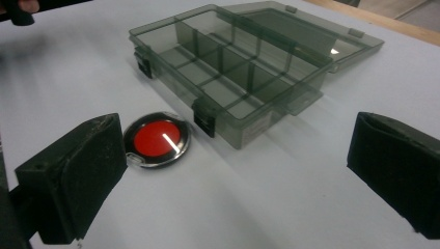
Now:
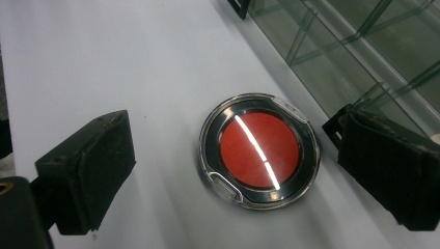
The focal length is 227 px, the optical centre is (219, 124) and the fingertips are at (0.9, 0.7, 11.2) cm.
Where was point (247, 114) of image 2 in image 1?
[149, 123]
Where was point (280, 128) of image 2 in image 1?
[169, 125]
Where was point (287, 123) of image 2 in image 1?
[172, 122]
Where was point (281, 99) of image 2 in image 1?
[170, 112]
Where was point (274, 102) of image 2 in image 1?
[165, 114]
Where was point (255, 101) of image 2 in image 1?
[154, 116]
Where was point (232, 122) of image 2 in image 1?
[141, 129]
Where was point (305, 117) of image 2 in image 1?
[183, 117]
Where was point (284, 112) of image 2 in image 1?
[170, 118]
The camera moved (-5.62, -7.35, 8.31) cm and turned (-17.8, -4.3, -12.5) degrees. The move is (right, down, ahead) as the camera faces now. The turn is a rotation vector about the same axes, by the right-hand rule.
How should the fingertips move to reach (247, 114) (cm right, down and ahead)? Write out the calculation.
In image 1: (149, 123)
Lens distortion: small
Without the rotation = (149, 123) rotated by (17.8, 4.3, 12.5) degrees = (173, 37)
Parallax in y = 37 - 114 = -77 px
Pixels from centre = 37 - 124 = -87 px
Depth = (focal length · move down - pixels from centre · move ahead) / parallax = (227 · (-7.35) - (-87) · 8.31) / (-77) = (-1668.45 - (-722.97)) / (-77) = -945.48 / (-77) = 12.3 cm
Right of the camera = (x - centre x) · depth / focal length = (247 - 219) · 12.3 / 227 = 1.5 cm
Down from the camera = (y - centre y) · depth / focal length = (114 - 124) · 12.3 / 227 = -0.5 cm
Offset = (right, down, depth) - fingertips = (1.5, -0.5, 12.3) - (0.9, 0.7, 11.2) = (0.6, -1.2, 1.1) cm
Is that point where the fingertips would close? maybe
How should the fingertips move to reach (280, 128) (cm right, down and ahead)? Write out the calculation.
In image 1: (169, 125)
Lens distortion: small
Without the rotation = (169, 125) rotated by (17.8, 4.3, 12.5) degrees = (193, 44)
Parallax in x = 193 - 280 = -87 px
Pixels from centre = 193 - 219 = -26 px
Depth = (focal length · move right - pixels from centre · move ahead) / parallax = (227 · (-5.62) - (-26) · 8.31) / (-87) = (-1275.74 - (-216.06)) / (-87) = -1059.68 / (-87) = 12.2 cm
Right of the camera = (x - centre x) · depth / focal length = (280 - 219) · 12.2 / 227 = 3.3 cm
Down from the camera = (y - centre y) · depth / focal length = (128 - 124) · 12.2 / 227 = 0.2 cm
Offset = (right, down, depth) - fingertips = (3.3, 0.2, 12.2) - (0.9, 0.7, 11.2) = (2.4, -0.5, 1.0) cm
Is that point where the fingertips would close? maybe
